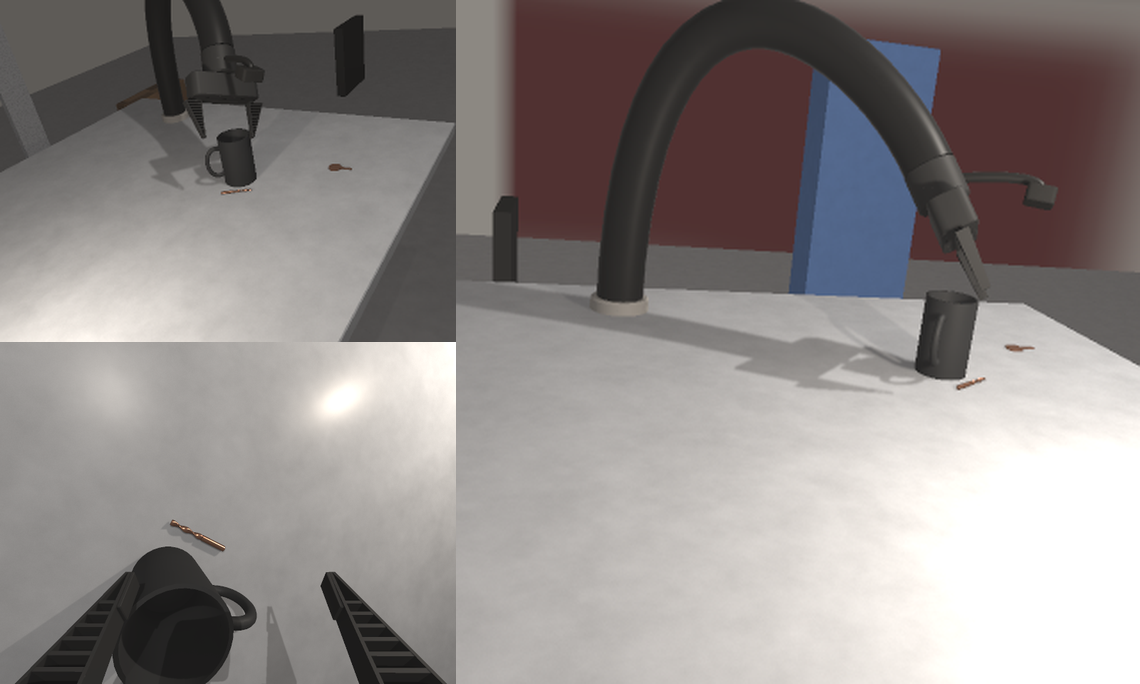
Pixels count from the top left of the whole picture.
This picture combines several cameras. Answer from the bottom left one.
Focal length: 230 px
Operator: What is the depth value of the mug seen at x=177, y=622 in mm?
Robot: 218 mm.
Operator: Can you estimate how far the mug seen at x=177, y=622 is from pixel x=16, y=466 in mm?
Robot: 199 mm.
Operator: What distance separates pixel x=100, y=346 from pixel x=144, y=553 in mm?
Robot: 201 mm.
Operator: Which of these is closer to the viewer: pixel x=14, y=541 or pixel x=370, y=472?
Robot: Pixel x=14, y=541.
